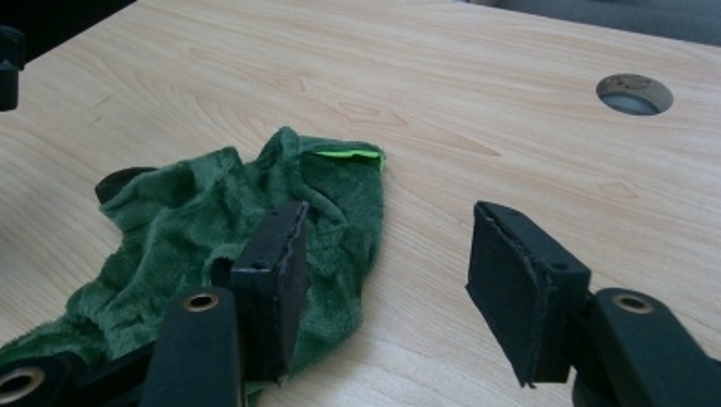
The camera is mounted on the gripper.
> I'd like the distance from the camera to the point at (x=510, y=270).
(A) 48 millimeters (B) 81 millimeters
B
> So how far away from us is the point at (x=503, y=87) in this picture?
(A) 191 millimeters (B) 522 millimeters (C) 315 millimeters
C
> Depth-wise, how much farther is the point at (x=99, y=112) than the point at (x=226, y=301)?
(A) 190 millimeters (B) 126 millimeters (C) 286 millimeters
C
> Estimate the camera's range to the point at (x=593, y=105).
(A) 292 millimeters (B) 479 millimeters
A
